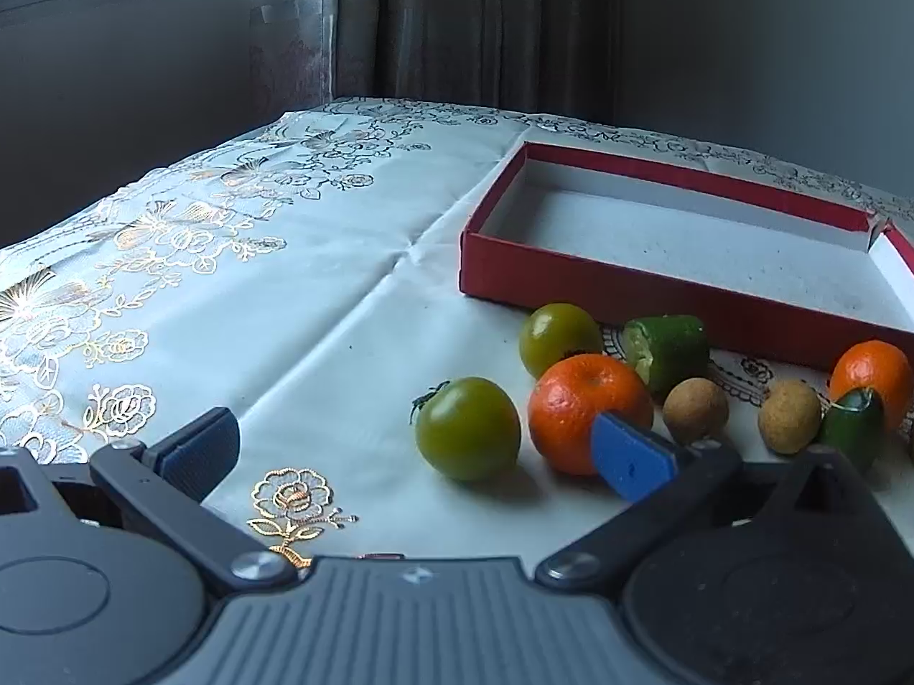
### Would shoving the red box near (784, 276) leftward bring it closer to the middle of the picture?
yes

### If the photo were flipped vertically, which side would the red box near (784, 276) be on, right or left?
right

